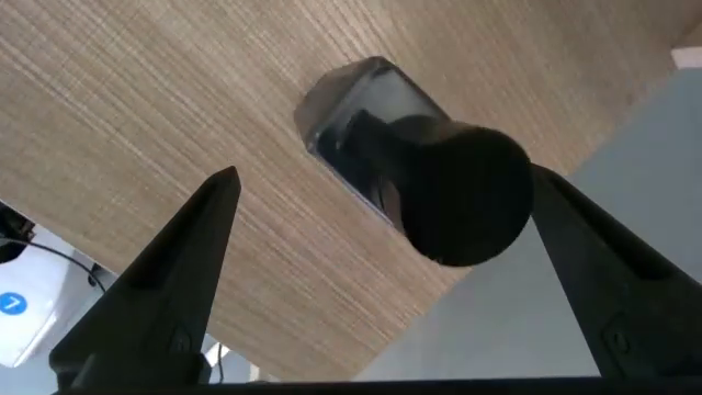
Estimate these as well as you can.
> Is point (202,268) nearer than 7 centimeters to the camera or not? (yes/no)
No
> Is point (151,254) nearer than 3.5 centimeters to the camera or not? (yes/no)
No
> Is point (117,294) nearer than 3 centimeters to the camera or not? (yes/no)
No
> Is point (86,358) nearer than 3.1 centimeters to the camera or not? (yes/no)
No
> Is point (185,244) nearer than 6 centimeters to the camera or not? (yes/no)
No
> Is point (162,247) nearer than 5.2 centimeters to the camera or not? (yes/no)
No
